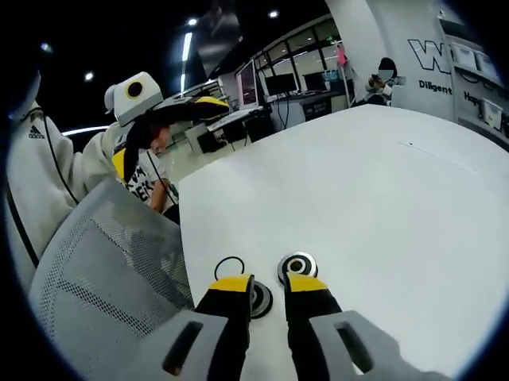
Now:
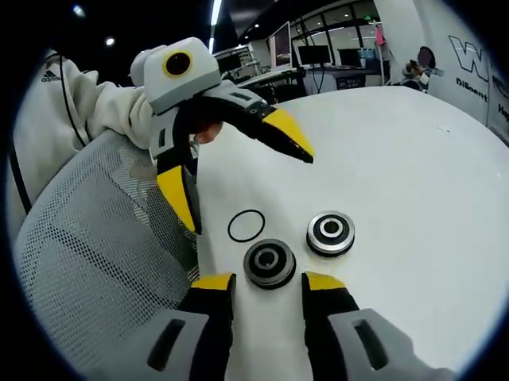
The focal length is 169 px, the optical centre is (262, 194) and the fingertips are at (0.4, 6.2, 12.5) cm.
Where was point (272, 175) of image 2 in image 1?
[245, 222]
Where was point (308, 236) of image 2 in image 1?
[279, 275]
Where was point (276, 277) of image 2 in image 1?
[257, 309]
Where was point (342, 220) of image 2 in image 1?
[305, 259]
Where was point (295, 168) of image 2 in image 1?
[265, 208]
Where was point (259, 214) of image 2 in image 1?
[238, 260]
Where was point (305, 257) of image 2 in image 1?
[278, 291]
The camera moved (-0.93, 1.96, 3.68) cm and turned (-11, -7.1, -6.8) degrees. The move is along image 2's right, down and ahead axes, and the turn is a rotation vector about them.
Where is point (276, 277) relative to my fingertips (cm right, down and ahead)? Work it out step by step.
Same point in image 1: (257, 309)
Lens distortion: too large to triangulate
Depth by eye ≈ 11.7 cm
Right of the camera ≈ 1.1 cm
Down from the camera ≈ 6.3 cm
From the fingertips = (right, down, depth) - fingertips = (1.1, 6.3, 11.7) - (0.4, 6.2, 12.5) = (0.7, 0.1, -0.8) cm
Between the fingers? yes
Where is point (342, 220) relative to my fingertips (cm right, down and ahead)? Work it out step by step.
Same point in image 1: (305, 259)
Lens distortion: too large to triangulate
Depth by eye ≈ 13.4 cm
Right of the camera ≈ 7.0 cm
Down from the camera ≈ 2.2 cm
From the fingertips = (right, down, depth) - fingertips = (7.0, 2.2, 13.4) - (0.4, 6.2, 12.5) = (6.6, -4.0, 0.9) cm
Between the fingers? no
